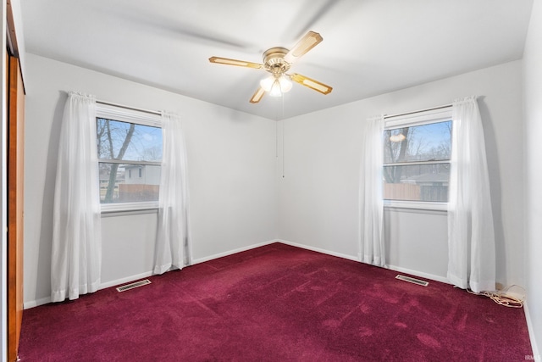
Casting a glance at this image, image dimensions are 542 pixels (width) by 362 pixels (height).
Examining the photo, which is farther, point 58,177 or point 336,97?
point 336,97

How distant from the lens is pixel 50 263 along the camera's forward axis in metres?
2.62

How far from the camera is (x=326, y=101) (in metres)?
3.97

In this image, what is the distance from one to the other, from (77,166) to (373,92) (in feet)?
12.3

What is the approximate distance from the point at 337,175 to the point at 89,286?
3.60 meters

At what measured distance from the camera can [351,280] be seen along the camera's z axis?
3.16 meters

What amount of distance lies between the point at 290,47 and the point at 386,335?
8.56 feet

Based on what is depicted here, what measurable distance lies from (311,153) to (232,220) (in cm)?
182

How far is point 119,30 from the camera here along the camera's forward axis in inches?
84.9

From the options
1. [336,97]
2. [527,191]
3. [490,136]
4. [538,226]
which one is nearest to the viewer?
[538,226]

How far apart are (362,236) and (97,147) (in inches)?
144

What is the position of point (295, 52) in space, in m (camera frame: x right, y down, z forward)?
(0.20, -1.00, 2.01)

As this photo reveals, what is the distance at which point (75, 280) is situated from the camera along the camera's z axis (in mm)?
2619

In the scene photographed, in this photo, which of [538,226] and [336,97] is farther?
[336,97]

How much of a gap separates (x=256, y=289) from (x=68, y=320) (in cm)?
175

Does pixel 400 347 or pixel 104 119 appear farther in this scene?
pixel 104 119

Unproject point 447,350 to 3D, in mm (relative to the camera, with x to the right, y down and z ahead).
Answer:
(1284, 1231, 1860)

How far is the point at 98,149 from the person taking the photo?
302 centimetres

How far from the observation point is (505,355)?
71.1 inches

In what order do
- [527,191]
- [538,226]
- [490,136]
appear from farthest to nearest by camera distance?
[490,136], [527,191], [538,226]

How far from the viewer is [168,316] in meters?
2.34

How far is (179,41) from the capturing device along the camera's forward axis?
2.31 m

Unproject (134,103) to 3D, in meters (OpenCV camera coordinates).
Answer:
(-1.72, -0.97, 3.22)
